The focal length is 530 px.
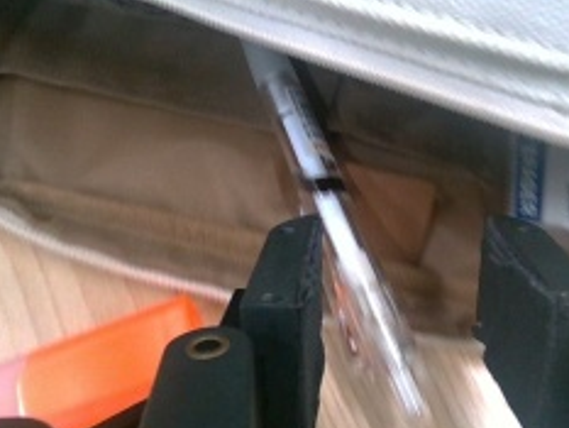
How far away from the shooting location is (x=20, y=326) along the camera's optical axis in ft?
0.497

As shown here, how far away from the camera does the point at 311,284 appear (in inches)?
3.07

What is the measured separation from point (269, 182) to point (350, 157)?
2.4 cm

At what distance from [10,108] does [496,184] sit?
0.143 m

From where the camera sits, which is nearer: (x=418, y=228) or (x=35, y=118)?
(x=418, y=228)

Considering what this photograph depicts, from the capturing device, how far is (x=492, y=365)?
0.289 feet

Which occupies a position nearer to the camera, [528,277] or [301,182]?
[528,277]

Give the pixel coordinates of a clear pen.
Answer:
(338, 228)

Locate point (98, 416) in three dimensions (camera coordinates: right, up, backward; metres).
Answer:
(-0.041, -0.045, -0.123)

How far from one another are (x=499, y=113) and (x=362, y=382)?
0.251ft

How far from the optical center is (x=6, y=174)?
163mm

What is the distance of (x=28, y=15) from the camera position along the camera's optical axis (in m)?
0.182

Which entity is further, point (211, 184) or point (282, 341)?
point (211, 184)

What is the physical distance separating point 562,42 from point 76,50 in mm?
145

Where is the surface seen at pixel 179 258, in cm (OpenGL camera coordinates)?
(-2.6, -1.1, -14.2)

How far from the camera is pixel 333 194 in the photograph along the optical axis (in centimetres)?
11.0

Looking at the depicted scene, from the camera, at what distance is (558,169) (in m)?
0.122

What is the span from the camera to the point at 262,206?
5.71 inches
